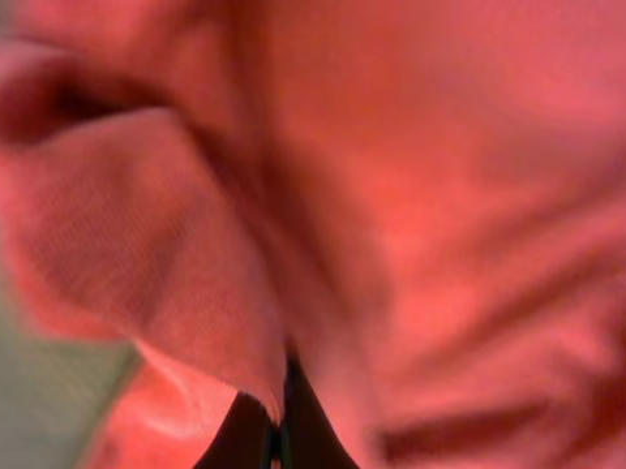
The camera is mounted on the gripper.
Can you see whether the spot at pixel (236, 160) or the spot at pixel (412, 422) is farther from the camera?
the spot at pixel (412, 422)

Of the spot at pixel (39, 338) and the spot at pixel (479, 181), which one is farther from the camera?
the spot at pixel (479, 181)

Please report the distance between the lens and the spot at pixel (397, 155). No need to be exact.
approx. 5 inches

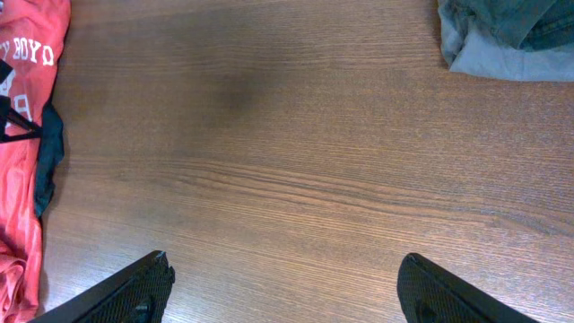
Of the spot at pixel (272, 166) and the spot at pixel (362, 283), which one is farther from the camera?
the spot at pixel (272, 166)

Please report the distance between the lens and the spot at pixel (250, 271). No need to be exact.
approx. 14 inches

